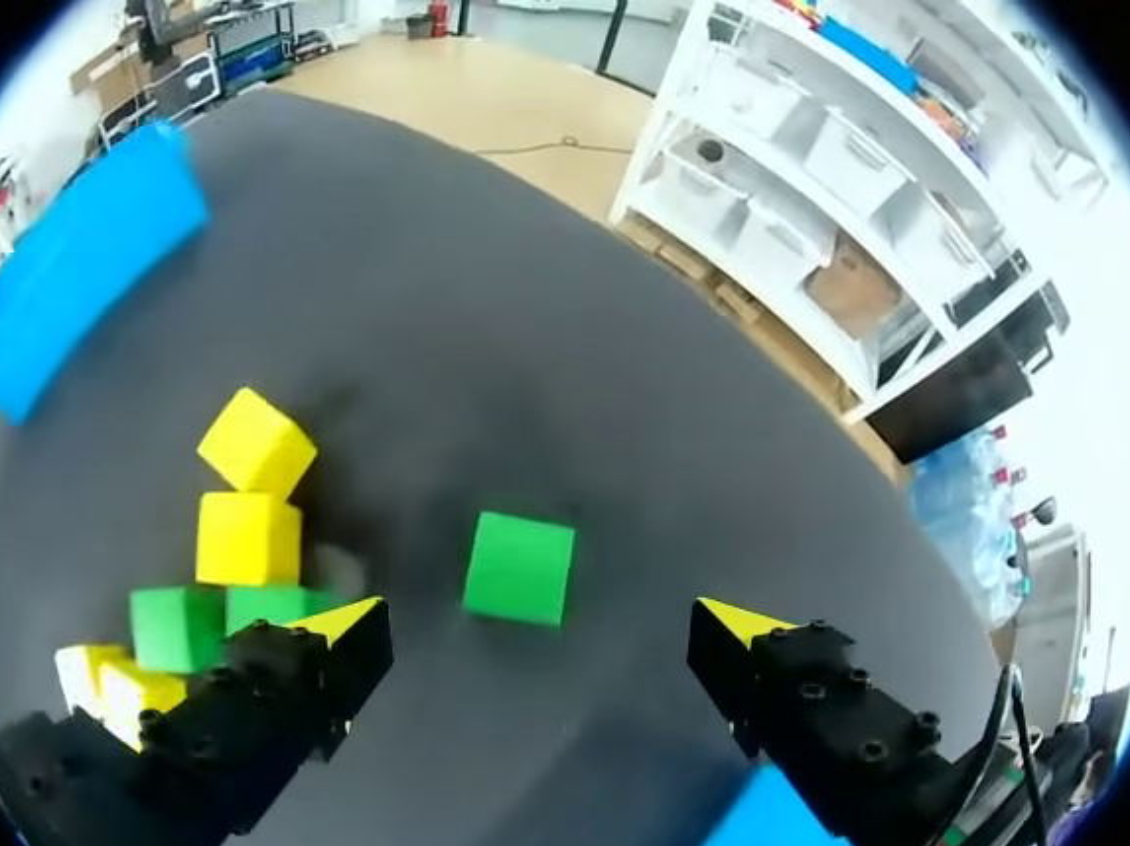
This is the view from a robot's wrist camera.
The lone green plastic cube seen at 519,570 measures 2.8 centimeters across.
The lone green plastic cube seen at 519,570 lies at roughly 11.6 centimeters from the camera.
